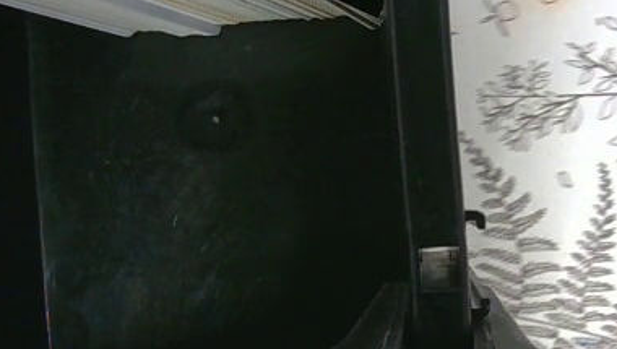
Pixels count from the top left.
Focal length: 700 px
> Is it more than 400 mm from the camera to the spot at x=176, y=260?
Nope
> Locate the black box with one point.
x=405, y=62
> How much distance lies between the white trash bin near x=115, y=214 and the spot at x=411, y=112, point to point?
There isn't a white trash bin in this view.
